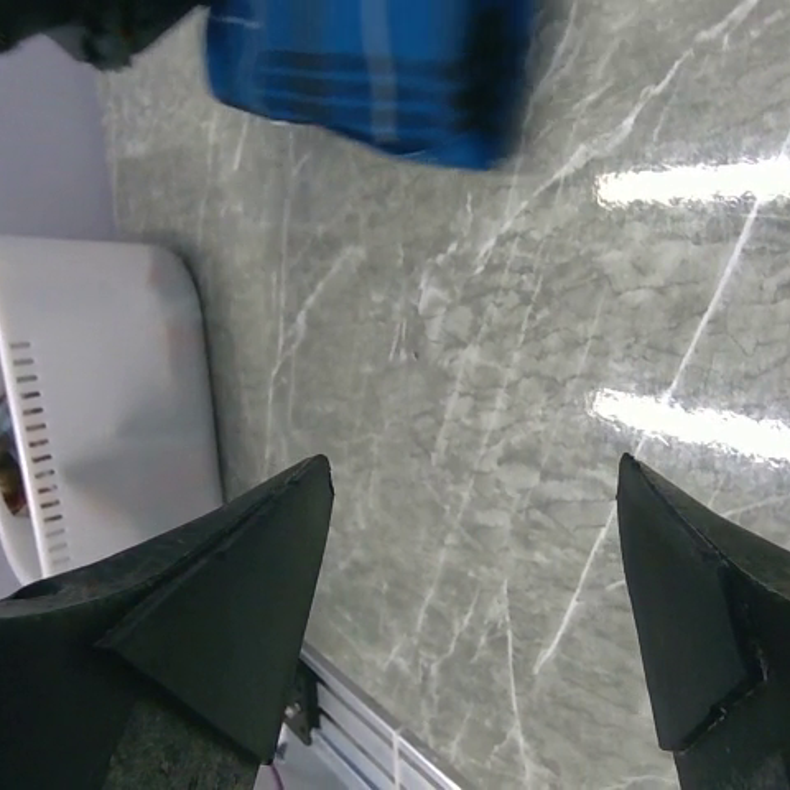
<question>Looking at the image, how far left or right of the fingertips is the blue shirt @ 384,74 (cm)? Leave out the unit. Positive means left.</question>
<answer>4.2</answer>
<question>Is the gripper going to be short of the blue shirt @ 384,74 even after moving 9.7cm in the direction it points? True or false?</question>
<answer>True.</answer>
